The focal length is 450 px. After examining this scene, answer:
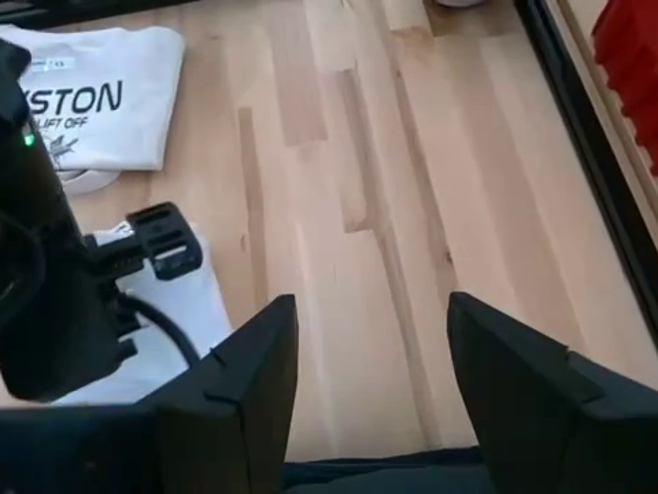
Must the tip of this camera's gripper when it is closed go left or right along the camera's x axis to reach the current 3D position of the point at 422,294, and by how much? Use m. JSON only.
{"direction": "right", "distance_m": 0.069}

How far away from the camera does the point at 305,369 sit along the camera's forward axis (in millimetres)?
368

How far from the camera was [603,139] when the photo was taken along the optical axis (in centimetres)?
40.8

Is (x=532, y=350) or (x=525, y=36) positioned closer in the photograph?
(x=532, y=350)

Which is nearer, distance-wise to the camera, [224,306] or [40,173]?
[40,173]

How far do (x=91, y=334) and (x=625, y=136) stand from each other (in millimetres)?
457

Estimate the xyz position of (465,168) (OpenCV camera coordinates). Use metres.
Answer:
(0.131, -0.075, 0.421)

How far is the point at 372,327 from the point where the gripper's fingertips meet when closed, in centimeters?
27.2

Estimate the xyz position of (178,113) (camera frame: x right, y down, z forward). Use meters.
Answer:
(-0.157, -0.140, 0.468)

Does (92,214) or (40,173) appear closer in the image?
(40,173)

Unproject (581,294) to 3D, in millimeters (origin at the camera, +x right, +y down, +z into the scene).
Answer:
(215, 40, 372)

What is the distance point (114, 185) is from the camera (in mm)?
443

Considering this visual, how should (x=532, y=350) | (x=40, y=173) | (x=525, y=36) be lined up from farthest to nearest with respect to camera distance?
(x=525, y=36) > (x=40, y=173) > (x=532, y=350)

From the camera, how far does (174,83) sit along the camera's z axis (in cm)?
45.5

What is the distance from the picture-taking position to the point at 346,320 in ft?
1.244

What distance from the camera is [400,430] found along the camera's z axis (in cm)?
34.6

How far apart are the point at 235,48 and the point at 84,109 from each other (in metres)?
0.171

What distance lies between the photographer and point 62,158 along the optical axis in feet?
1.419

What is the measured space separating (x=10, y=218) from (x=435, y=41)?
440 mm

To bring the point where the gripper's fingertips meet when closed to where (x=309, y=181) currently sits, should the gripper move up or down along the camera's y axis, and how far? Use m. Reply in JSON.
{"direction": "up", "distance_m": 0.081}

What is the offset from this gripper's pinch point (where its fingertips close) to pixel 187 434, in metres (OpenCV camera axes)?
(-0.026, -0.001, -0.067)

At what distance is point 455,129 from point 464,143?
1.7cm

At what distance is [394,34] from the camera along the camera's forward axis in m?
0.485

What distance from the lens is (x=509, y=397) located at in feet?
0.254

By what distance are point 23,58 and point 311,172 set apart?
0.263 metres

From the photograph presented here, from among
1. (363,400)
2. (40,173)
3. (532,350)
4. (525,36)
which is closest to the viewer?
(532,350)

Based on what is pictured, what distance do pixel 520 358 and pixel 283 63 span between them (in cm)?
47.0
